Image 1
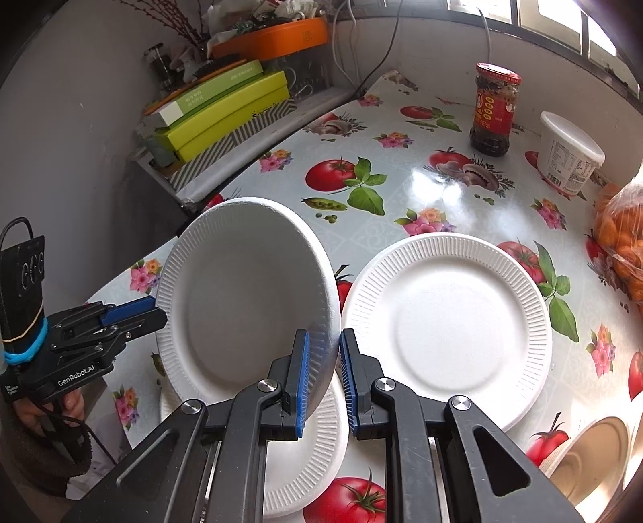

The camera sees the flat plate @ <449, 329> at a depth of 17 cm.
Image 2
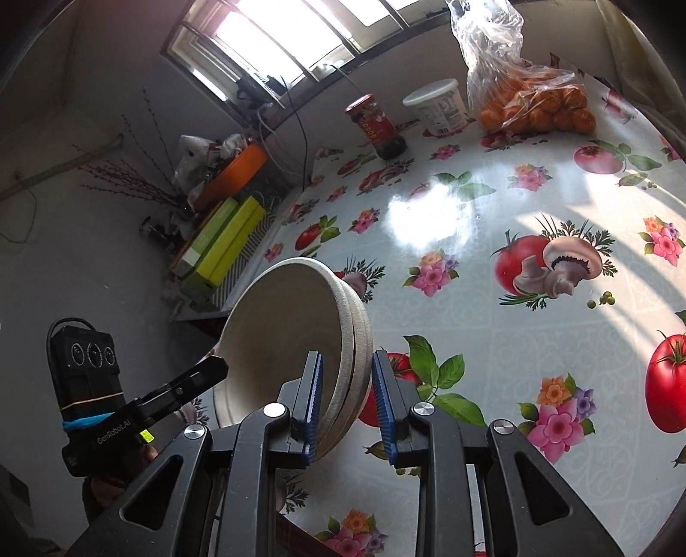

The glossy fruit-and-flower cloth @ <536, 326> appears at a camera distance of 15 cm.
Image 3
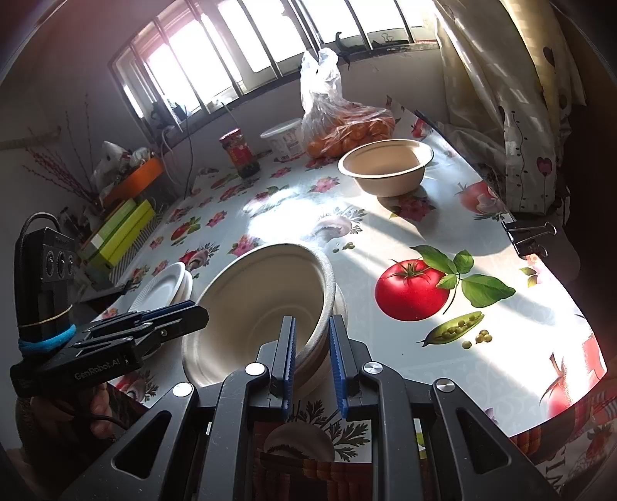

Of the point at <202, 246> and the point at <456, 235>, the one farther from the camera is the point at <202, 246>.
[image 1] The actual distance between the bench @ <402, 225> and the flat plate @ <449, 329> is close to 11 cm.
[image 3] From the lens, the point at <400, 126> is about 47 cm away.
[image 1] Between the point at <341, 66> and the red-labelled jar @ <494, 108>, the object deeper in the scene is the point at <341, 66>.
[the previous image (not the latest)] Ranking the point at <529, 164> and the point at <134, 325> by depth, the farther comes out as the point at <134, 325>.
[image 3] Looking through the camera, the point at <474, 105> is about 44 cm away.
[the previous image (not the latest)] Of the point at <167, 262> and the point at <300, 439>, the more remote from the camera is the point at <167, 262>.
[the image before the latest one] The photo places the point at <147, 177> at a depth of 79 cm.
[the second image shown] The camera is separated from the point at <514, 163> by 25 cm.
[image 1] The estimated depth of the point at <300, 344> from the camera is 11 cm.
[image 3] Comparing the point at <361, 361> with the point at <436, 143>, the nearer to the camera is the point at <361, 361>.
